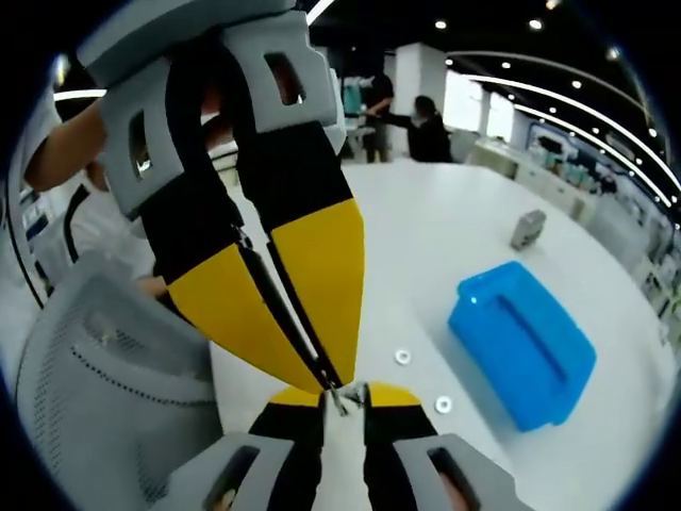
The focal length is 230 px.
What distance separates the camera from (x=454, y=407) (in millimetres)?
154

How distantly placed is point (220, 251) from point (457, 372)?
0.708ft

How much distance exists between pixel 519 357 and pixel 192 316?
28.3 cm

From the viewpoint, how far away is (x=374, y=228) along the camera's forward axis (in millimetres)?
368

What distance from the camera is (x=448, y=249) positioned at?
32.8cm

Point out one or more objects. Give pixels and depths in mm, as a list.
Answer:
- washers (403, 357): 197 mm

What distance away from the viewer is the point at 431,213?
0.421m

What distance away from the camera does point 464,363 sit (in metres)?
0.186

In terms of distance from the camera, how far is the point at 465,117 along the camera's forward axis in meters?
3.461

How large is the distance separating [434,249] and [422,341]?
16.8 cm

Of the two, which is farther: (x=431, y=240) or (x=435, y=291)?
(x=431, y=240)

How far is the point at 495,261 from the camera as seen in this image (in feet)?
1.015

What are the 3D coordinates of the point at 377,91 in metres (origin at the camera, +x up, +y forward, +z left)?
(1.746, 1.650, -0.325)

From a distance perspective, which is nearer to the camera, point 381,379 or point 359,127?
point 381,379

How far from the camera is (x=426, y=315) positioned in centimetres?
23.4

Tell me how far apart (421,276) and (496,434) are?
0.212 m

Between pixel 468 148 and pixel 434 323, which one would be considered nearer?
pixel 434 323

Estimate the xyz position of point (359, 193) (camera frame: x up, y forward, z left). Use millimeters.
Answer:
(176, 486, -35)
